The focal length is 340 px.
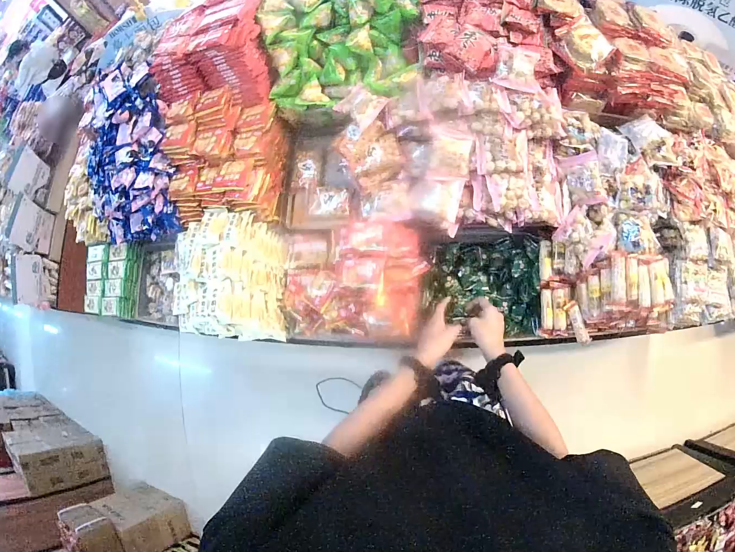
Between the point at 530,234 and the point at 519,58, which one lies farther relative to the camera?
the point at 530,234

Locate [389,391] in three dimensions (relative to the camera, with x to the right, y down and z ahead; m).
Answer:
(0.032, 0.182, 0.506)

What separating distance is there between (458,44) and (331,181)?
425mm

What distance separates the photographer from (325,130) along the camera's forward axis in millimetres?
749

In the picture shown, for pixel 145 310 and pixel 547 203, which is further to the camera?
pixel 145 310

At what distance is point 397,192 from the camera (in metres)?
0.658

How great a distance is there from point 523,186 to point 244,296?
23.76 inches

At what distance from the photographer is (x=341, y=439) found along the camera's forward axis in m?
0.442

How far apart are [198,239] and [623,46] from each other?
1044 millimetres

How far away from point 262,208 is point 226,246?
0.117m

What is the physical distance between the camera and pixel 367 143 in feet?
2.061

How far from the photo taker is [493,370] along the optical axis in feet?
1.854

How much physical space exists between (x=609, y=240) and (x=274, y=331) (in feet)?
2.529

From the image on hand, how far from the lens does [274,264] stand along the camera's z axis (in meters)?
0.780

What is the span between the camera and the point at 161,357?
1.819 meters

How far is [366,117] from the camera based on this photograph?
1.990 ft

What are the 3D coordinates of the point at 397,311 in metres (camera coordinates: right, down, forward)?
(0.059, 0.071, 0.667)

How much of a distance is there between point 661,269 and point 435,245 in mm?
539

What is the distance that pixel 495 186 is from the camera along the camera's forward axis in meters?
0.589

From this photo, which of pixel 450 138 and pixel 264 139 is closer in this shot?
pixel 450 138

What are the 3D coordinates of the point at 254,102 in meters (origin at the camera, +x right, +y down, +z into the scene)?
(-0.263, -0.381, 0.651)
